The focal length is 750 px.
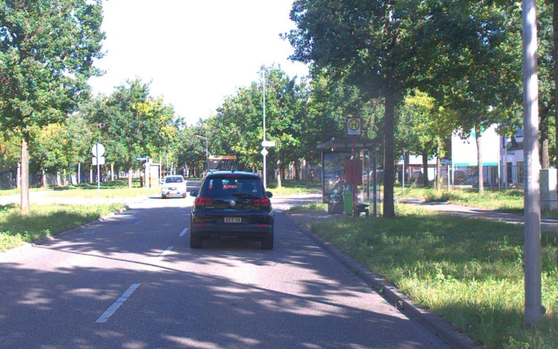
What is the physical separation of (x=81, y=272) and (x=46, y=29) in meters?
16.6

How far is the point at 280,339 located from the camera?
719 cm

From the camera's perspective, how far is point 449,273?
34.5 ft

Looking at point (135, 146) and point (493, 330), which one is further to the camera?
point (135, 146)

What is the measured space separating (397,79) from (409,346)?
1699 cm

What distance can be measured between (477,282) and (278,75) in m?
53.2

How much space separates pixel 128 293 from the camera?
992 cm

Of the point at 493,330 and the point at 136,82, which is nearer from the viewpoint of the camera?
the point at 493,330

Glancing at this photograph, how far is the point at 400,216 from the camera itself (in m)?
22.8

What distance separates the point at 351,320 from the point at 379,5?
1782 cm

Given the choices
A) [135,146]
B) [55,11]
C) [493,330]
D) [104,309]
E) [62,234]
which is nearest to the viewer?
[493,330]

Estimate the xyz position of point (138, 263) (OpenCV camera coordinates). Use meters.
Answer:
(-2.53, 1.53, 13.38)

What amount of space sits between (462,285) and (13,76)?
21271 millimetres

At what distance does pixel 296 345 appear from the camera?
22.9 feet

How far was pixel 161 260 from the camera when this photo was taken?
13.7 m

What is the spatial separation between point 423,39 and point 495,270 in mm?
10449

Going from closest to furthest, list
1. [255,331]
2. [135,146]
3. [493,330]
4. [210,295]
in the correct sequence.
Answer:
[493,330], [255,331], [210,295], [135,146]

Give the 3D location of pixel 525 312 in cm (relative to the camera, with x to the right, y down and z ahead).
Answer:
(240, 129, 744)

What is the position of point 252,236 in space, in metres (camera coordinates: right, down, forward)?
(-0.56, 1.24, 15.72)

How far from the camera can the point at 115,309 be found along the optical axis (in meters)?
8.68

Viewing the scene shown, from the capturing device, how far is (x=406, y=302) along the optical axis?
919 cm

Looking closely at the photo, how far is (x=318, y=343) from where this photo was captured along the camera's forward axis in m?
7.05

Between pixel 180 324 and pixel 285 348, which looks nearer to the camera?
pixel 285 348
